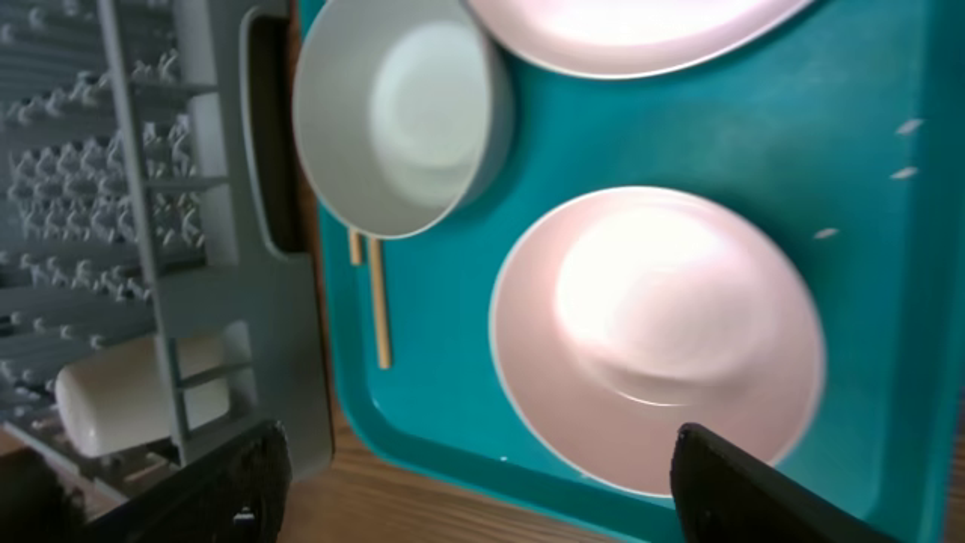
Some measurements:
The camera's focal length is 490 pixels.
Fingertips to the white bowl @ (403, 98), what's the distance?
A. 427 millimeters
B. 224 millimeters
B. 224 millimeters
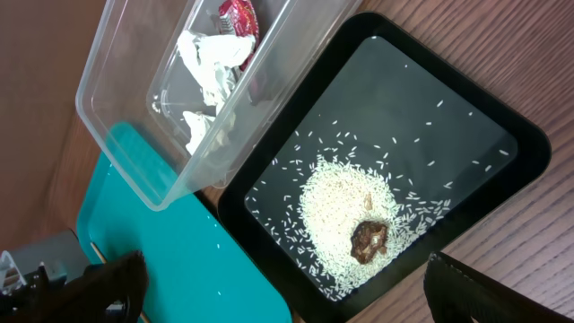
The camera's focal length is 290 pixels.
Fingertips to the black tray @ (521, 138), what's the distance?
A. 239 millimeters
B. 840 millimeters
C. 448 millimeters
A. 239 millimeters
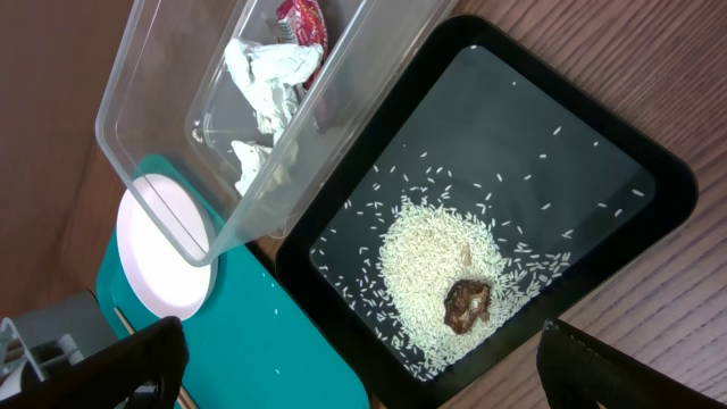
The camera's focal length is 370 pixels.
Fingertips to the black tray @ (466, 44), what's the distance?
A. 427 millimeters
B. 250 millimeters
B. 250 millimeters
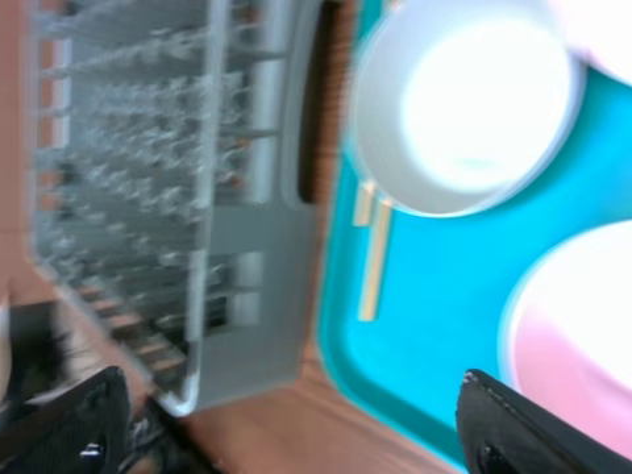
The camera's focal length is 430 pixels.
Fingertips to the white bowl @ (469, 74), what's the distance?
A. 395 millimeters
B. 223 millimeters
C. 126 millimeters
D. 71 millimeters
B. 223 millimeters
